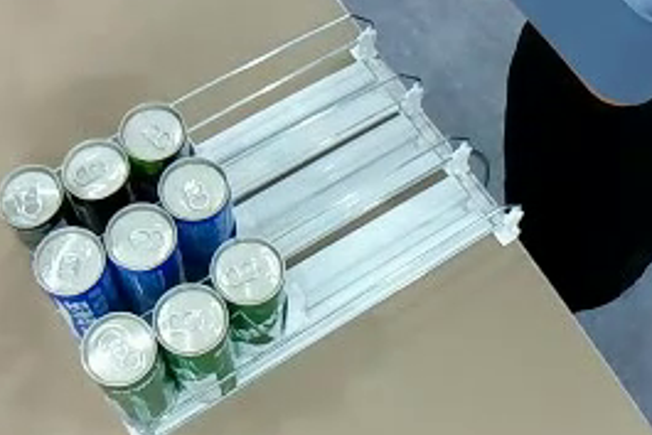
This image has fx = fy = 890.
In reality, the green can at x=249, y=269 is 0.046 meters wide.
